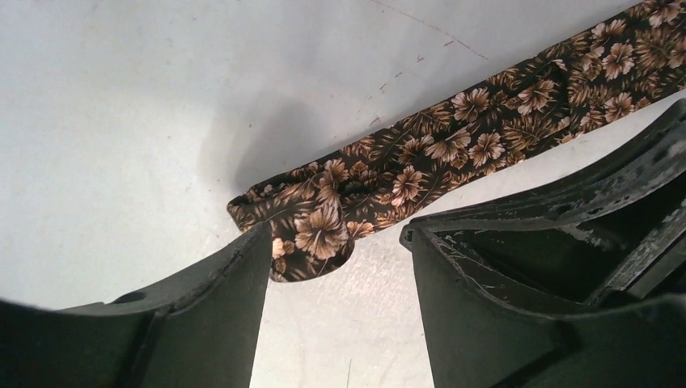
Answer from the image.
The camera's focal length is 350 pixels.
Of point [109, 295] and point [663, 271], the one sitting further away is point [109, 295].
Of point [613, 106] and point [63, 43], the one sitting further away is point [613, 106].
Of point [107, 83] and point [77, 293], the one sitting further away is point [77, 293].
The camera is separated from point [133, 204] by 7.8 inches.
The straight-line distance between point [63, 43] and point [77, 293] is 5.6 inches.
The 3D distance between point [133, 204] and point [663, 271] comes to 9.2 inches.
